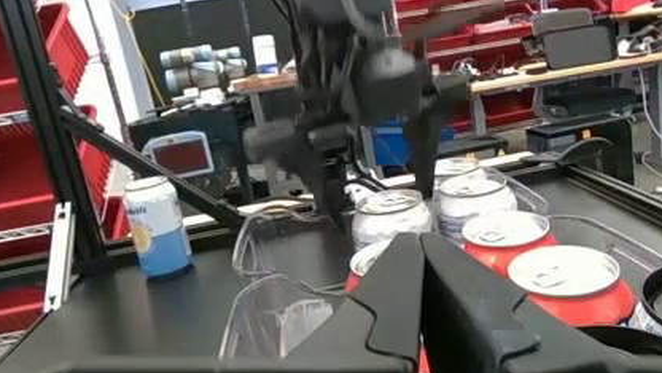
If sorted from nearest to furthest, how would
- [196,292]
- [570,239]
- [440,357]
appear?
[440,357]
[570,239]
[196,292]

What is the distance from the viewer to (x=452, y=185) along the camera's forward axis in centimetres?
41.3

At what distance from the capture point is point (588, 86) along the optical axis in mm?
3075

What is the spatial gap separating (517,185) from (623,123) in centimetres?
227.3

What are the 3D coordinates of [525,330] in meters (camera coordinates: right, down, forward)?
(0.025, 0.018, 0.064)

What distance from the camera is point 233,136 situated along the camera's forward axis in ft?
8.67

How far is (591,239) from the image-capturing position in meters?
0.57

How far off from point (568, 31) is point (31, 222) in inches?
108.62

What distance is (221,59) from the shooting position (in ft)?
9.40

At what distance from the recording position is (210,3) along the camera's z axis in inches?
165.63

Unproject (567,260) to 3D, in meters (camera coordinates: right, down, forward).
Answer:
(0.125, 0.039, 0.266)

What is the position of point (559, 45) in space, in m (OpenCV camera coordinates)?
(1.313, -0.807, 2.840)

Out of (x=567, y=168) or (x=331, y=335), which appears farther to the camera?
(x=567, y=168)

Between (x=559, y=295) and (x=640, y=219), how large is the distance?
1.435ft

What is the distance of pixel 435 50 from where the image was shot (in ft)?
11.29

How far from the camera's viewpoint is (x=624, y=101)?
2977 millimetres

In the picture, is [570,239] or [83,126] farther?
[83,126]

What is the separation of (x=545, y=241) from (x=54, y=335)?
0.55 metres

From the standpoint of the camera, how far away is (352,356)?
60 millimetres

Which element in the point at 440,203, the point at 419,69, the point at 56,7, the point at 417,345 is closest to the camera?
the point at 417,345

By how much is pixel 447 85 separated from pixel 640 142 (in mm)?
3747

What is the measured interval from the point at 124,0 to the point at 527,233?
5.35 m

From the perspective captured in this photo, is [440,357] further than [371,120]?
No
